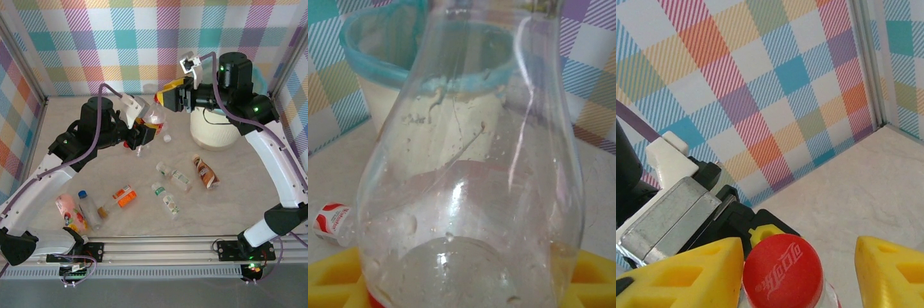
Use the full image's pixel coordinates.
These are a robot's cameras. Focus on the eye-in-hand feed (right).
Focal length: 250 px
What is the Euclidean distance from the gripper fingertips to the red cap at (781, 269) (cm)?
0.9

